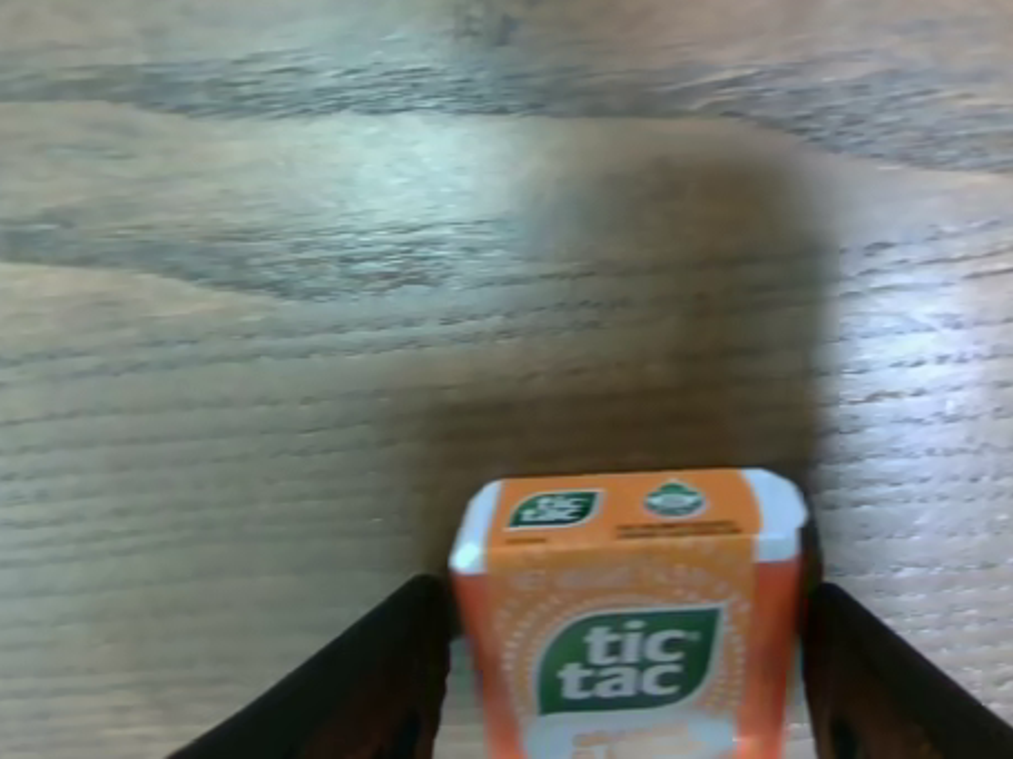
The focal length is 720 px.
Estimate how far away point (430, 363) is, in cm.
8.4
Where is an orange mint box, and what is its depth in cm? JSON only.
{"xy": [622, 570], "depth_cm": 7.6}
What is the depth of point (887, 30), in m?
0.072
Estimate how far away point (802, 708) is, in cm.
7.5
